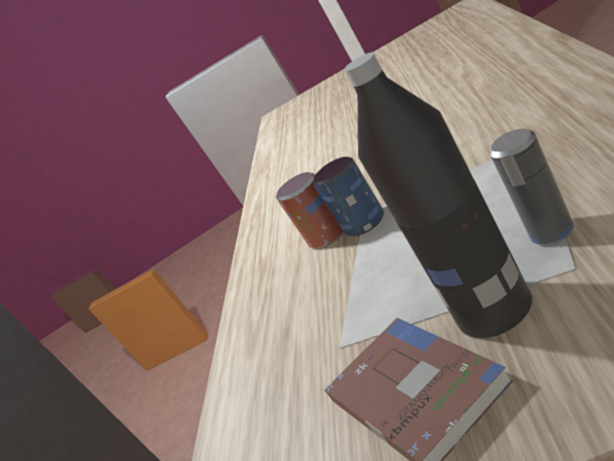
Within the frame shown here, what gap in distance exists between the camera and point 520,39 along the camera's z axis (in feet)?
4.29

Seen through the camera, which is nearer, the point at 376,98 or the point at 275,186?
the point at 376,98

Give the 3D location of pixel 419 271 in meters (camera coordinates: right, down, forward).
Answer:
(0.149, 0.054, 0.813)

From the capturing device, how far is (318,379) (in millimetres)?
749

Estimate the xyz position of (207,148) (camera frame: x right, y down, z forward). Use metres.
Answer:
(-0.361, -0.299, 2.288)

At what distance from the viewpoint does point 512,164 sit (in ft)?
2.16

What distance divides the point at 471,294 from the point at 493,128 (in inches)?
19.97

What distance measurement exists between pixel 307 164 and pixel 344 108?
0.907 feet

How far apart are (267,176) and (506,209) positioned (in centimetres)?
76.7

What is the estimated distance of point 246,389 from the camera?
81.7 cm

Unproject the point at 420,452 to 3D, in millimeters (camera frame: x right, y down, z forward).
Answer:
(101, 198, 549)

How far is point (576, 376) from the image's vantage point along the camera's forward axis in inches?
21.52

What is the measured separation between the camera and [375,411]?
0.62 meters

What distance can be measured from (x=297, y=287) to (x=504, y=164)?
16.04 inches

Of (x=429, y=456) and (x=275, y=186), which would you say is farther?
(x=275, y=186)

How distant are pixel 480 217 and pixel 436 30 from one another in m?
1.28

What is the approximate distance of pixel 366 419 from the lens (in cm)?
62.0

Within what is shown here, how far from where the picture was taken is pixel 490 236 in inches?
23.65

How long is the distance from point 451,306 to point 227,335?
16.72 inches

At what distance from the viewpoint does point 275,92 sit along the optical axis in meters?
2.19

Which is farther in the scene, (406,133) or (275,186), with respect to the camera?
(275,186)
